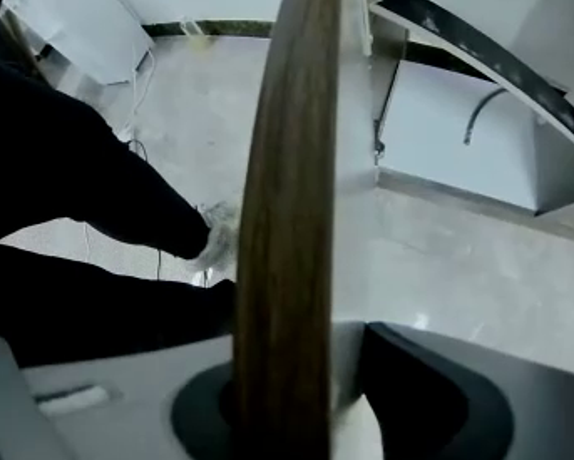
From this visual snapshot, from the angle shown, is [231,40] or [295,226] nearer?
[295,226]

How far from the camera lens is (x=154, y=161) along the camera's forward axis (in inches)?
36.89

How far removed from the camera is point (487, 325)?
1.668 feet

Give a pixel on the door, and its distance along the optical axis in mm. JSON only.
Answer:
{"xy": [297, 186], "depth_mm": 58}

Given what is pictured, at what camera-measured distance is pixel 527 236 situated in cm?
48.3

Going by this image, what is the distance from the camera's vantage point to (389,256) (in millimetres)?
617

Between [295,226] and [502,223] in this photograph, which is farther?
[502,223]

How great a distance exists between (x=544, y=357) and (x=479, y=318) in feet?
0.81

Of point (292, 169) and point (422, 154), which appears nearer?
point (292, 169)

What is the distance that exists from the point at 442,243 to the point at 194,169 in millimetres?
806

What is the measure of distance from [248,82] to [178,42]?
0.54m

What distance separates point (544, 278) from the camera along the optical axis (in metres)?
0.46

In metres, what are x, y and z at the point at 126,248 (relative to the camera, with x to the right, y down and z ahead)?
(-0.596, 0.077, 0.920)

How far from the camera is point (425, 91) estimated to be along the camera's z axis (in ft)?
1.60

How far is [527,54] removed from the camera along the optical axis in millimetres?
338

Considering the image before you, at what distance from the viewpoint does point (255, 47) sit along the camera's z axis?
2.789 ft

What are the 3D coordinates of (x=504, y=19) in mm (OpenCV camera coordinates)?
(451, -464, 305)

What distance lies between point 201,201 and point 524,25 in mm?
1019
